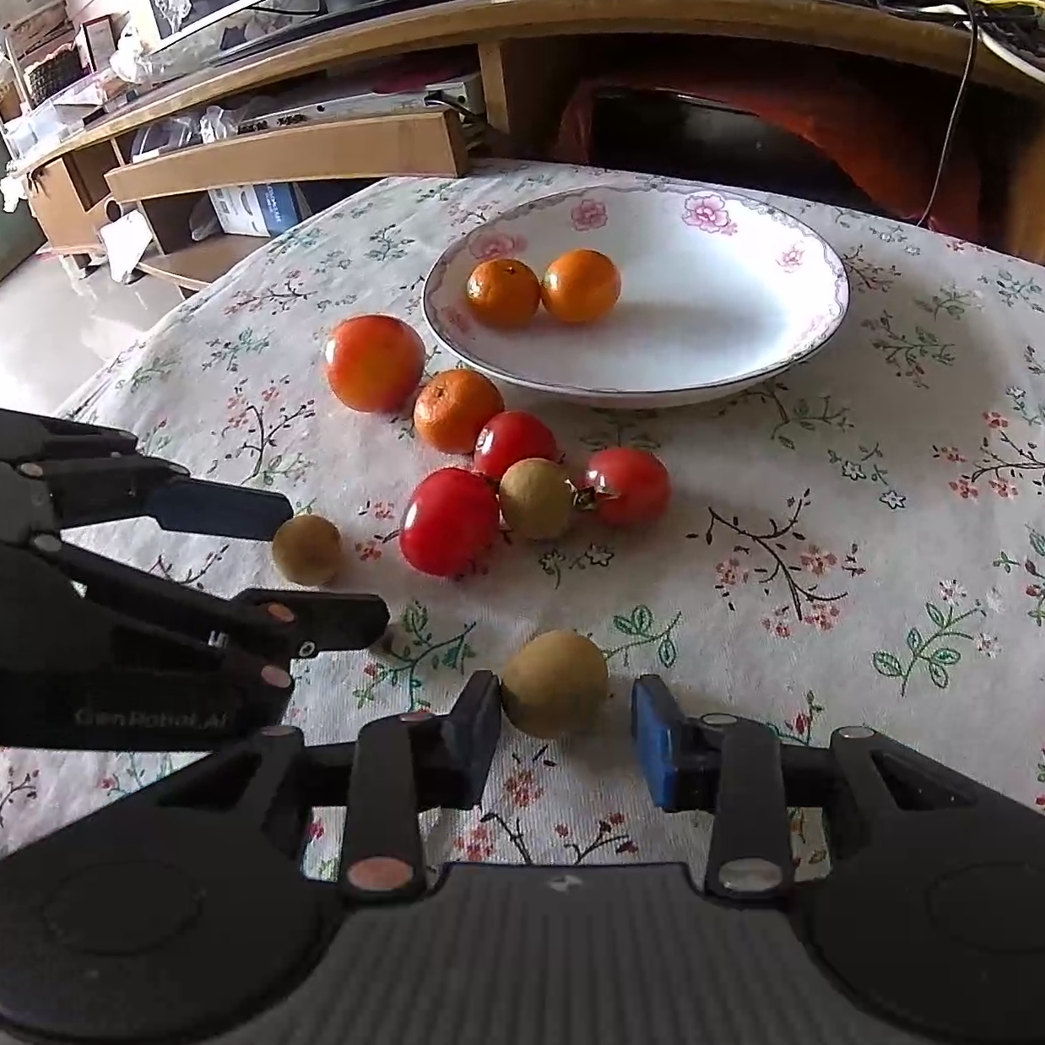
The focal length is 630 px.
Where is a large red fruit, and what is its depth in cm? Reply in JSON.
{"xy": [448, 525], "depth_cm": 18.9}
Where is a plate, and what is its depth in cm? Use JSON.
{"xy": [734, 289], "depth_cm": 26.9}
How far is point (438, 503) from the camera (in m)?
0.190
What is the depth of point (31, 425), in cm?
14.5
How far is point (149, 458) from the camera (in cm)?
16.6
